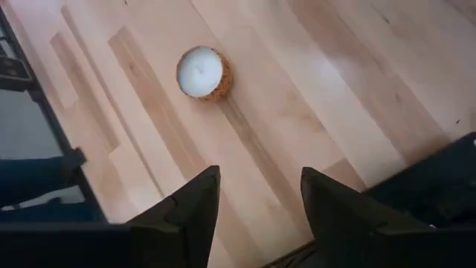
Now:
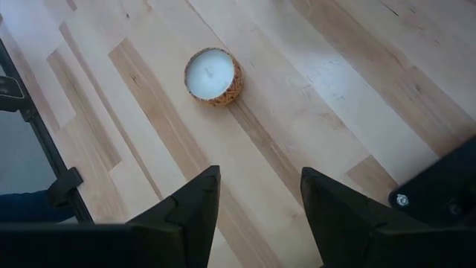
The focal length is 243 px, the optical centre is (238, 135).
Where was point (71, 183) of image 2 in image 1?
[76, 162]
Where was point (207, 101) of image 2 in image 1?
[196, 98]
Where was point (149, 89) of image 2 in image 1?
[146, 79]
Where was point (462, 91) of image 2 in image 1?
[438, 104]
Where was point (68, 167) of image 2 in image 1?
[73, 147]
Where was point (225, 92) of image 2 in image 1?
[213, 91]
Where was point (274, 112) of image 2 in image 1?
[260, 110]
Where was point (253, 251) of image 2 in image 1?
[233, 234]
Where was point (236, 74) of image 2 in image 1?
[224, 73]
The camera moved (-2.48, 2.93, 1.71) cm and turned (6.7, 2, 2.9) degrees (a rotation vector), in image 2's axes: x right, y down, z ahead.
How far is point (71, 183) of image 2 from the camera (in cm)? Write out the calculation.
Match in image 1: (76, 162)
Lens distortion: small
With the camera's turn undone = (76, 162) rotated by (-6.7, -2, -2.9) degrees = (62, 201)
Parallax in y = 201 - 183 = 18 px
Pixels from centre = 201 - 135 = 66 px
Depth = (focal length * move down - pixels from centre * move ahead) / parallax = (243 * 2.93 - 66 * 1.71) / 18 = (711.99 - 112.86) / 18 = 599.13 / 18 = 33.3 cm
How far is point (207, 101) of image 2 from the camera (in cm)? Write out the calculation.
Match in image 1: (196, 98)
Lens distortion: small
With the camera's turn undone = (196, 98) rotated by (-6.7, -2, -2.9) degrees = (187, 129)
Parallax in y = 129 - 101 = 28 px
Pixels from centre = 129 - 135 = -6 px
Depth = (focal length * move down - pixels from centre * move ahead) / parallax = (243 * 2.93 - (-6) * 1.71) / 28 = (711.99 - (-10.26)) / 28 = 722.25 / 28 = 25.8 cm
